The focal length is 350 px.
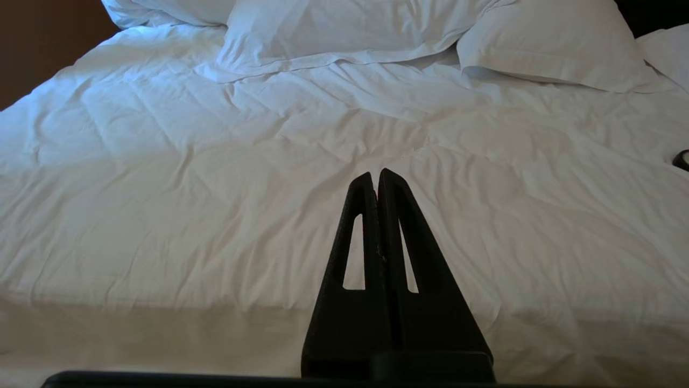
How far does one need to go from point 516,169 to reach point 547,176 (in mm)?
49

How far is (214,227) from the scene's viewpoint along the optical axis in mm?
513

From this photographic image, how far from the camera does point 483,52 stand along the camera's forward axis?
0.763m

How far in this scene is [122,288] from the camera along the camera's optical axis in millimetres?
470

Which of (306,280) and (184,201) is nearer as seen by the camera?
(306,280)

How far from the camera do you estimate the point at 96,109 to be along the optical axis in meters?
0.763

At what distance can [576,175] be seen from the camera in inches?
22.72

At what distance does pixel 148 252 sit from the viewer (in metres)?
0.489

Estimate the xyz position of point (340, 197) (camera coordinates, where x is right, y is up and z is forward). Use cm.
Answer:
(-0.9, -0.1, 54.8)

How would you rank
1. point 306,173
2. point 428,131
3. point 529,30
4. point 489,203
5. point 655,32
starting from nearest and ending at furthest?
point 489,203, point 306,173, point 428,131, point 529,30, point 655,32

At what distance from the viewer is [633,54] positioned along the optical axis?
0.787 meters

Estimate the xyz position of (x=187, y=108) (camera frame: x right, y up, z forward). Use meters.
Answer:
(-0.354, 0.196, 0.767)

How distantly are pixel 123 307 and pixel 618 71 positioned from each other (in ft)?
3.522

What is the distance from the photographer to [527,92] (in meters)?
0.776

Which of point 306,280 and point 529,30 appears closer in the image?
point 306,280

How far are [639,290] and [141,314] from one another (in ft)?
2.166

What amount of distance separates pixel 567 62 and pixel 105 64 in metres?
1.178

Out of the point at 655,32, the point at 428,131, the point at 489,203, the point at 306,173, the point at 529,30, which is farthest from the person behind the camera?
the point at 655,32

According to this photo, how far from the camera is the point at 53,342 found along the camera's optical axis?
0.553 meters

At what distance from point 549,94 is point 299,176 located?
0.606 m

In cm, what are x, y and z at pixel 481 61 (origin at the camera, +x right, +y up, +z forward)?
(30.1, 30.1, 76.4)

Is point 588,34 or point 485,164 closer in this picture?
point 485,164

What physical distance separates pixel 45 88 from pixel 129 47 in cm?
27.2
